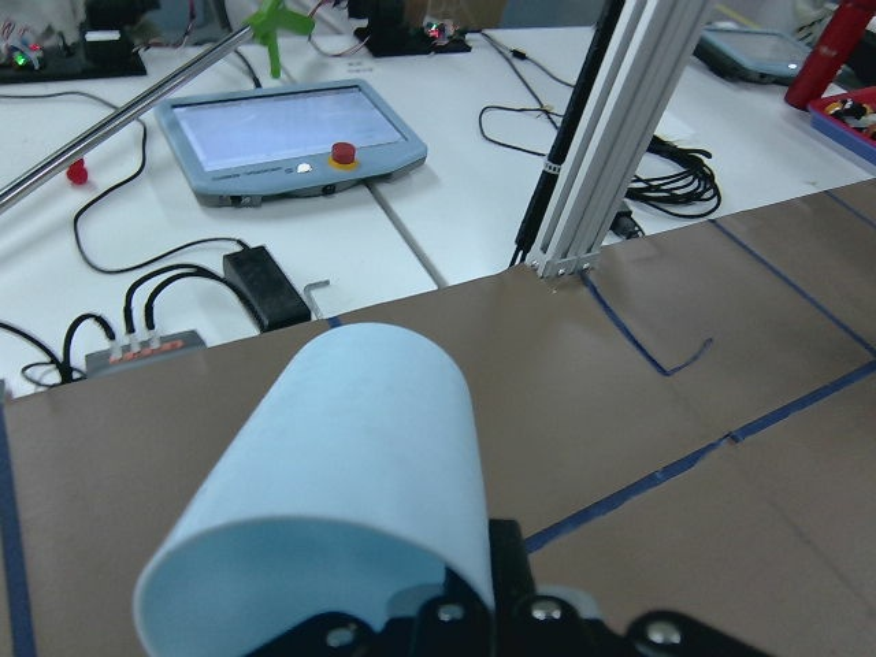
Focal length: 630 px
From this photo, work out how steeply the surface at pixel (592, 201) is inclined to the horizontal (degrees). about 89 degrees
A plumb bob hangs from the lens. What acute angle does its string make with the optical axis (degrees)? about 46 degrees
